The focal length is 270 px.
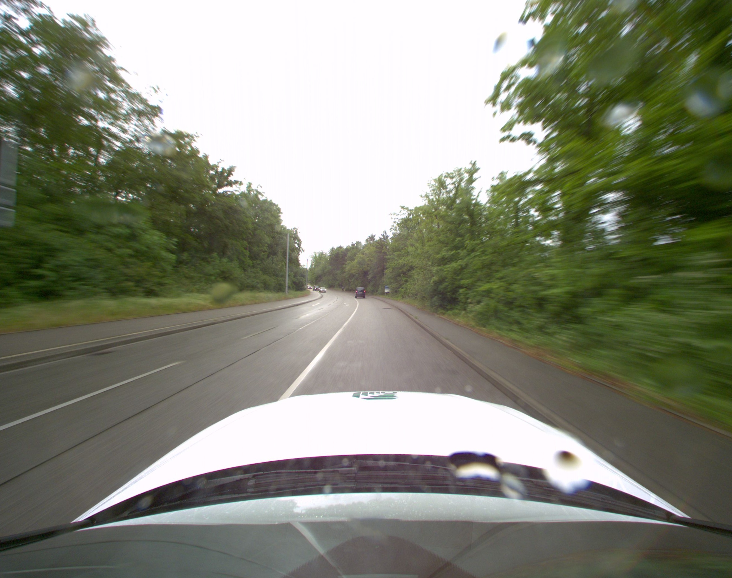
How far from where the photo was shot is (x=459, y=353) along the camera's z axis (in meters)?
6.08

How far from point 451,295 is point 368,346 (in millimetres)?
8448

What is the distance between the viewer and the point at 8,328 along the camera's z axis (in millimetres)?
7821

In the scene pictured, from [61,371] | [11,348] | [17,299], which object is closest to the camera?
[61,371]

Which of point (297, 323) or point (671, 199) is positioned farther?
point (297, 323)

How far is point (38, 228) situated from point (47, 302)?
8.89 feet

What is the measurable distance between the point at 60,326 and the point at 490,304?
45.4 feet

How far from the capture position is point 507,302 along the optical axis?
903cm

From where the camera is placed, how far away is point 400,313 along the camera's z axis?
658 inches

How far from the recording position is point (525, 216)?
13.3 meters

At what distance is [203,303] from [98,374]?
1247 centimetres

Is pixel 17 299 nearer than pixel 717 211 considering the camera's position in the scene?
No

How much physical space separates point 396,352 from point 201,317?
1095cm

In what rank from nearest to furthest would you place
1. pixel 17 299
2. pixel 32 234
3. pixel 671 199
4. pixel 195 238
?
pixel 671 199
pixel 17 299
pixel 32 234
pixel 195 238

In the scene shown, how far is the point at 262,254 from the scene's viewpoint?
40.6m

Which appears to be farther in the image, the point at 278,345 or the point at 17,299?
the point at 17,299

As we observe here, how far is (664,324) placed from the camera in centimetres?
437

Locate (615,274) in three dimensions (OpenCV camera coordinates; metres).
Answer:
(4.55, -0.24, 5.10)

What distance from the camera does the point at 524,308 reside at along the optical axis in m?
7.16

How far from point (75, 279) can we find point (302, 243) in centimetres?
6022

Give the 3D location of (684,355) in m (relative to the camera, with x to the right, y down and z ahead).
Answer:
(4.08, 0.88, 3.56)

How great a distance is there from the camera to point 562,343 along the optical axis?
5544 millimetres

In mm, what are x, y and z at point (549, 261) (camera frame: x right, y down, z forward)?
(4259, -602, 6548)
